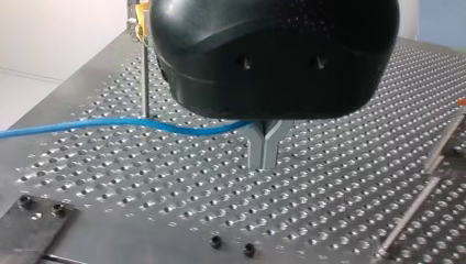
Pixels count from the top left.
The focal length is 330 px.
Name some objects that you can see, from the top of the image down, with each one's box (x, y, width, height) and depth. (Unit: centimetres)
- metal rod: [141, 43, 8, 75]; 37.9 cm
- metal rod: [378, 177, 63, 79]; 31.4 cm
- black bolt: [18, 195, 15, 15]; 29.1 cm
- black metal plate: [0, 197, 76, 67]; 27.6 cm
- black bolt: [51, 204, 15, 13]; 29.1 cm
- black bolt: [210, 235, 13, 15]; 29.8 cm
- black bolt: [243, 243, 13, 14]; 29.8 cm

